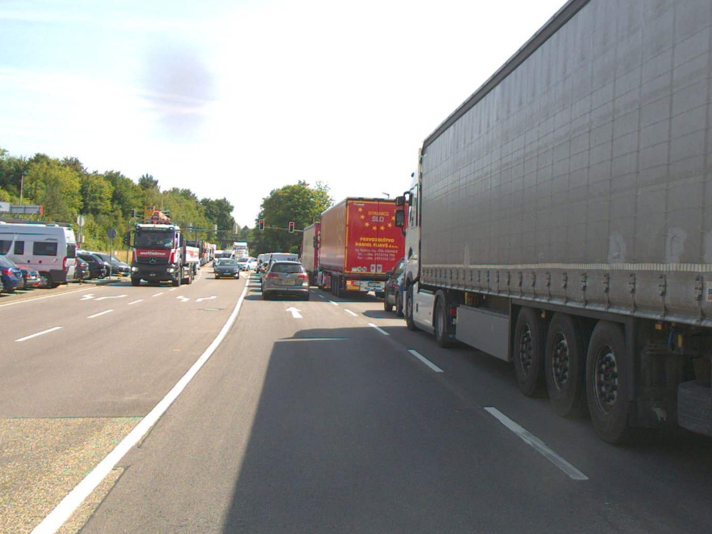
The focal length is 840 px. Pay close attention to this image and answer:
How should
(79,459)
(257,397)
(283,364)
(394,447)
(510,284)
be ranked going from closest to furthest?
(79,459), (394,447), (257,397), (510,284), (283,364)

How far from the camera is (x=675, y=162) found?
6.02 m

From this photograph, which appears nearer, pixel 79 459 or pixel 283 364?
pixel 79 459

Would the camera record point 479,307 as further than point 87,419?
Yes

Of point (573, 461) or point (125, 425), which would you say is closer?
point (573, 461)

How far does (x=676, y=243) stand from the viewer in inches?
235

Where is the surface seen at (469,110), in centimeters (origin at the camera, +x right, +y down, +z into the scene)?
(180, -237, 1340)

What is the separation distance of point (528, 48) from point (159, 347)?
814 centimetres

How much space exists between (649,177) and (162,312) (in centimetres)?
1901

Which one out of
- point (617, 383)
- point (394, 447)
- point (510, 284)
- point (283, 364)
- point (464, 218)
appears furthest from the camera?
point (464, 218)

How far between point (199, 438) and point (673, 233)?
13.7 feet

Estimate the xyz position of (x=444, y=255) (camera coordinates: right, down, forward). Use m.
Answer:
(1.60, -0.20, 15.21)

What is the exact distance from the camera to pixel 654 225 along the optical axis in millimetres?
6365

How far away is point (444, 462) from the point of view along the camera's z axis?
6.47 m

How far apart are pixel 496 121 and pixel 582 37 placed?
3.38 meters

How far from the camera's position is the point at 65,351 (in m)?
13.9

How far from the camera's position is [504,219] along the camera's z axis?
10.7 metres

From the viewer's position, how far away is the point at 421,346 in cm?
1552

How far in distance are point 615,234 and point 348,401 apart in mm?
3726

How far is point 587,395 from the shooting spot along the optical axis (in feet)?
26.9

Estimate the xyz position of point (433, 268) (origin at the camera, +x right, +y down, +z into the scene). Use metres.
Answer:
(1.51, 0.03, 16.45)

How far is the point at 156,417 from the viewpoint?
26.9 ft

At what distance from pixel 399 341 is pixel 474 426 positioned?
8515mm
